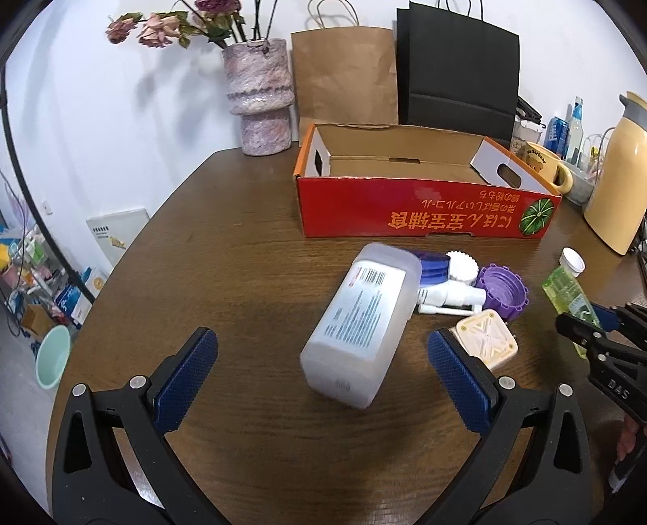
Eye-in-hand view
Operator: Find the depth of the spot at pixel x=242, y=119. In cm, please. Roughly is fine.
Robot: 42 cm from the camera.
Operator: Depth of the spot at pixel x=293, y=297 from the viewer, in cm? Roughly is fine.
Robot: 20 cm or so.
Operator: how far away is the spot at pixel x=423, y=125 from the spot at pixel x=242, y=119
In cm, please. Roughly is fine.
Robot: They're about 35 cm apart.
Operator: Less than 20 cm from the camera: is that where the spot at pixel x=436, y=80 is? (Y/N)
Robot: N
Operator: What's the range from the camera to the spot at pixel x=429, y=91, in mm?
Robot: Depth: 350 mm.
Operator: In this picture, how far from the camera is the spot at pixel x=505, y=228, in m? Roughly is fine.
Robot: 0.23 m.
